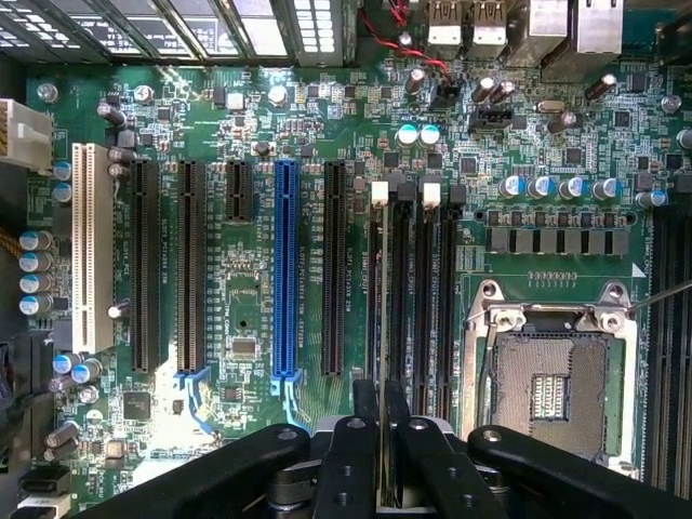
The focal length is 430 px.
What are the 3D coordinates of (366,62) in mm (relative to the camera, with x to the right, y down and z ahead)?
(9, -88, 184)

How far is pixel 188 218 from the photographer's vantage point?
0.180m

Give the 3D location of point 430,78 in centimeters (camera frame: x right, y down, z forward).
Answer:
(3.7, -8.0, 18.3)

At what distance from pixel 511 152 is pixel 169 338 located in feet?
0.561

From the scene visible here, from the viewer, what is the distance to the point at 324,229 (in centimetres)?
18.1

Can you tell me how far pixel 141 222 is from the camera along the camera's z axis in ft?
0.586

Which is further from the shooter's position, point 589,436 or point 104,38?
point 589,436

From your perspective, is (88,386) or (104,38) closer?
(104,38)

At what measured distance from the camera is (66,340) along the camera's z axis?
18.3 centimetres

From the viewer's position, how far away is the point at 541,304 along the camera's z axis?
0.184m

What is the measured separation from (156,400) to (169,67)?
14.7cm

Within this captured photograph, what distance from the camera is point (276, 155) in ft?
0.609

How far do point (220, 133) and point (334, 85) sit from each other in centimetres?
5.4

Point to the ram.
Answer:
[380, 314]

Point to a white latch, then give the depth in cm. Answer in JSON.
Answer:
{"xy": [377, 194], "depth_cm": 16.8}

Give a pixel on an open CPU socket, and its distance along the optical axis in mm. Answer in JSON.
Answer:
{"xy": [550, 377], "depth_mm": 185}

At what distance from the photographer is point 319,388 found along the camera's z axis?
0.188 m

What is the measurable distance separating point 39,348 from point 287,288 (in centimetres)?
10.9

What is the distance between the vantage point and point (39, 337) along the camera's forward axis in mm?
180
